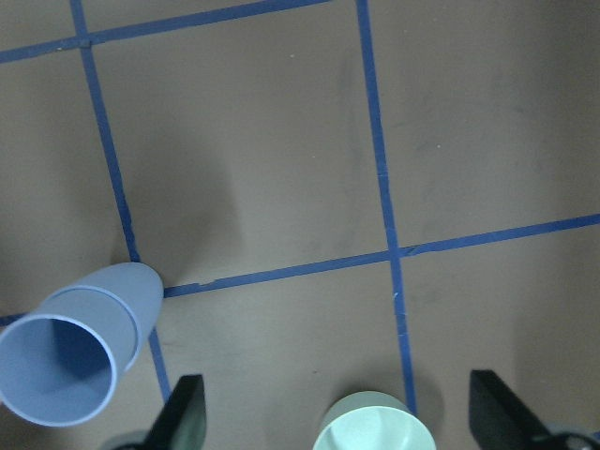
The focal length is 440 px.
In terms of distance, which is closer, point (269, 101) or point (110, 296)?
point (110, 296)

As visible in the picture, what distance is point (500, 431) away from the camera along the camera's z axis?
0.123 meters

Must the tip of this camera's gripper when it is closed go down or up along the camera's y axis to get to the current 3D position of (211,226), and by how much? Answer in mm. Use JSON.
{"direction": "up", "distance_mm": 58}

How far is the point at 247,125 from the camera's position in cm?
38.9

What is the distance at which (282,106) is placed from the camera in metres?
0.386

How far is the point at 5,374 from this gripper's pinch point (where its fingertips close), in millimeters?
250

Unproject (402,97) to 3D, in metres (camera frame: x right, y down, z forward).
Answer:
(0.090, -0.115, 0.387)

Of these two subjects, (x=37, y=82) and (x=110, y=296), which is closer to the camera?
(x=110, y=296)

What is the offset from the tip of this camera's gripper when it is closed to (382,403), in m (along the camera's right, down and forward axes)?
(0.063, 0.108, 0.245)

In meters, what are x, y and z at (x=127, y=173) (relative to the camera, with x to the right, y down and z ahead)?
(-0.159, -0.048, 0.397)

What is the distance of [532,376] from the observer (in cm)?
44.5

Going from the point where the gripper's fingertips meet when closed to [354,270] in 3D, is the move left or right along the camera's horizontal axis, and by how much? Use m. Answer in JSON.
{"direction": "right", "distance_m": 0.039}

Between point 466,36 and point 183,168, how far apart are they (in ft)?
0.904

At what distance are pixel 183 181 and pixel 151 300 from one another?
0.361 feet

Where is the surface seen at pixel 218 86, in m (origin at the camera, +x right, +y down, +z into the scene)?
(-0.072, -0.123, 0.382)

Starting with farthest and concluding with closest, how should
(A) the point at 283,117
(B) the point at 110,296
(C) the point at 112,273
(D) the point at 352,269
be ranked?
(D) the point at 352,269 > (A) the point at 283,117 > (C) the point at 112,273 > (B) the point at 110,296

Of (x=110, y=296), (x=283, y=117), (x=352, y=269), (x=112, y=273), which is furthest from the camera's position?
(x=352, y=269)

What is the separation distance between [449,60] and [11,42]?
37.8cm

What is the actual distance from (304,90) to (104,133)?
18.2 centimetres

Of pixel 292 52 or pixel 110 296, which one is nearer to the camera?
pixel 110 296

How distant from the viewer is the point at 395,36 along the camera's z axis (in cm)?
37.6

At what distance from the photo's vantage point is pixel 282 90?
38.3 cm

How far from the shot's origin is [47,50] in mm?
372

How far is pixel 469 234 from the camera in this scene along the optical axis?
1.357 feet

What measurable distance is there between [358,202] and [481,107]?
138mm

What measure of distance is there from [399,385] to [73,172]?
378 millimetres

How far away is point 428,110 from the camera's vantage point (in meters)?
0.389
